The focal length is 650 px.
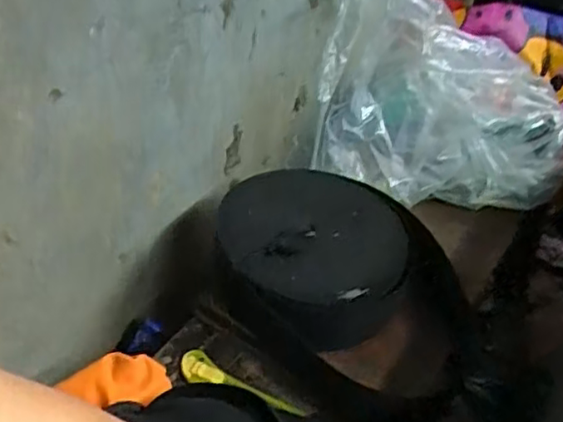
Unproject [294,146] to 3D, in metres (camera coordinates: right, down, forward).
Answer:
(0.016, -0.078, 0.783)

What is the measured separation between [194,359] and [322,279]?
0.153 metres

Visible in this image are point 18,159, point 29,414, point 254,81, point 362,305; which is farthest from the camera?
point 254,81

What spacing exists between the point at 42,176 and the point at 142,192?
151 mm

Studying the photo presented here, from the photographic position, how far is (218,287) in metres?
0.690

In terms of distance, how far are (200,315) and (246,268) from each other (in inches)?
2.89

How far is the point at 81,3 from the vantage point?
512mm

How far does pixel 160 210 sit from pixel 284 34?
0.281 m

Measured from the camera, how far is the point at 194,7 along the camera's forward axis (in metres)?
0.659

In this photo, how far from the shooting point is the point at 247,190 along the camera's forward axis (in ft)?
2.433

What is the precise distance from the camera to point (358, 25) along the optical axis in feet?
2.543

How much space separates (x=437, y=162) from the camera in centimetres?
85.5

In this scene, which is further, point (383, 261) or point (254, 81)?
point (254, 81)

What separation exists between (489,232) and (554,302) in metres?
0.716

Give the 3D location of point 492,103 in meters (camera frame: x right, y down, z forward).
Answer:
(0.286, -0.146, 0.886)

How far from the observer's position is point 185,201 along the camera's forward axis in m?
0.771

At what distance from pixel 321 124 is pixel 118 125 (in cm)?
25.2

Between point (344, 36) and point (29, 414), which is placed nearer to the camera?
point (29, 414)

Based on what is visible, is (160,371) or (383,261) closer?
(160,371)

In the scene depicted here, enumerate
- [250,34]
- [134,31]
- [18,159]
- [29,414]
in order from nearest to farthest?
[29,414]
[18,159]
[134,31]
[250,34]

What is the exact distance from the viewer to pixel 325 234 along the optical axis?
0.708 metres

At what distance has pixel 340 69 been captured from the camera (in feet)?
2.506

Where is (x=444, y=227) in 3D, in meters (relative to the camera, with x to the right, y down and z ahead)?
(0.211, 0.021, 0.847)
